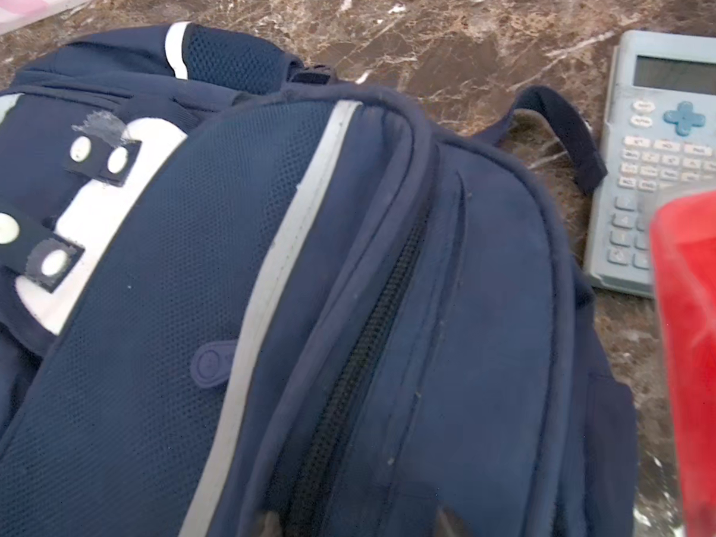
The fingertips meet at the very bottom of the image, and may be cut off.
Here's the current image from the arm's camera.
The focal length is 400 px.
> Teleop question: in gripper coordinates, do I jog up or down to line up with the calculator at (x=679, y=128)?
up
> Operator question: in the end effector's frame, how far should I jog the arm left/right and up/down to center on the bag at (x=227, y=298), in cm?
4.3 centimeters to the left, 2.5 centimeters up
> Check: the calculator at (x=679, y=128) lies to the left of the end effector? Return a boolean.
false
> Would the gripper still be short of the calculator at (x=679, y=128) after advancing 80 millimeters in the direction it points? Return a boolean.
true
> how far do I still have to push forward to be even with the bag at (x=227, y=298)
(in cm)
approx. 6.8 centimeters
